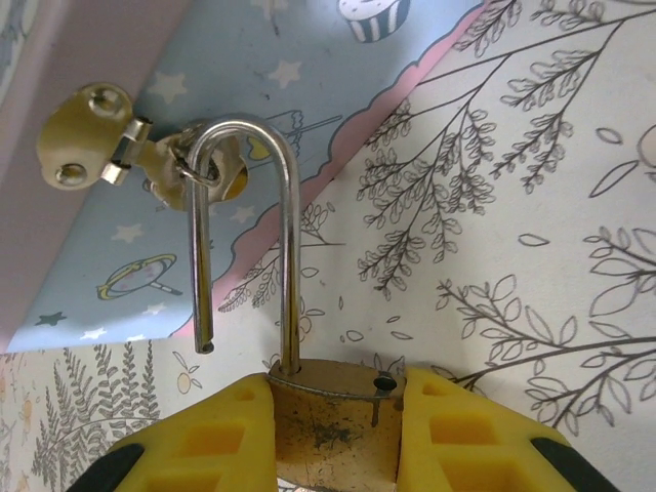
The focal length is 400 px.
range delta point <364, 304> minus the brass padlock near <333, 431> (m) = 0.027
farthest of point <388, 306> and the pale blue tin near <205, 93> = point <388, 306>
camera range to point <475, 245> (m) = 0.090
